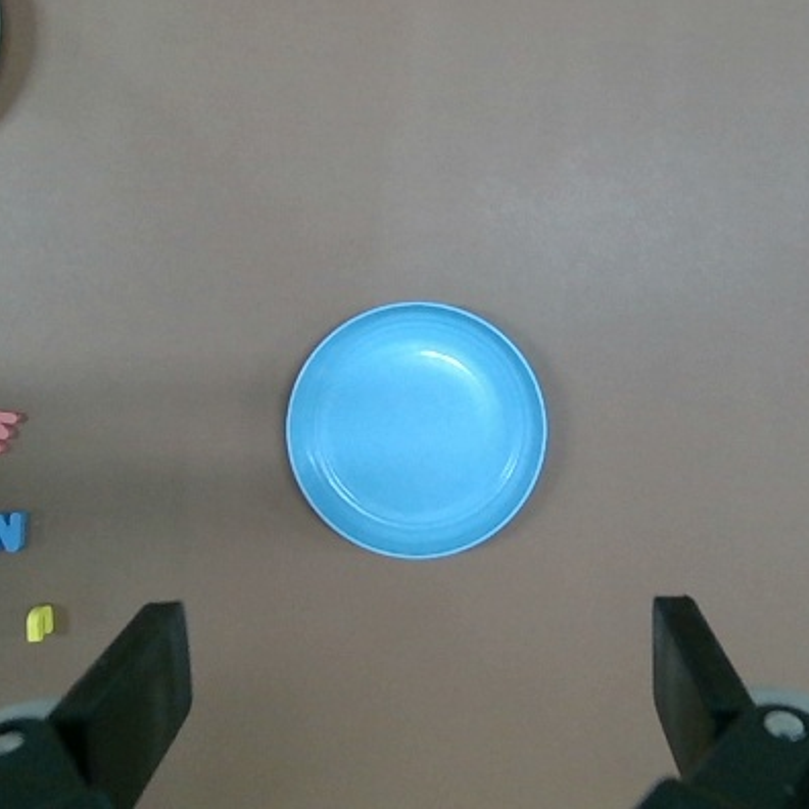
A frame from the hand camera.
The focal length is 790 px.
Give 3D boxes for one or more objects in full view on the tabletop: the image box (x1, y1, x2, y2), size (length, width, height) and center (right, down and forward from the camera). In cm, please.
blue plate: [286, 302, 548, 560]; [19.3, 19.3, 1.8]; [1.0, 2.0, 62.5] cm

